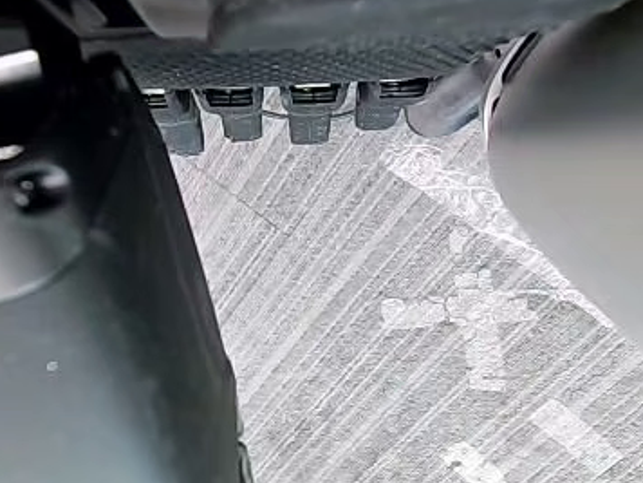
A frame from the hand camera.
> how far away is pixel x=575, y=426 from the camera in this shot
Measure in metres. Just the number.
0.683
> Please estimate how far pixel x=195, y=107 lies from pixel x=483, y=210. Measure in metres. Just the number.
0.551
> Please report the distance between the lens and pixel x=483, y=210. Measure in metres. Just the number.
0.630
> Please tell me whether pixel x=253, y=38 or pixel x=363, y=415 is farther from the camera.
pixel x=363, y=415
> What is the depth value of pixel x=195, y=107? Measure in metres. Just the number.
0.120
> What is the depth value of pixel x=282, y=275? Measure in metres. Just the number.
0.693
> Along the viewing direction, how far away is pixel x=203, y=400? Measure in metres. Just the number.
0.065
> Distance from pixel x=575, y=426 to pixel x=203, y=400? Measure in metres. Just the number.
0.722
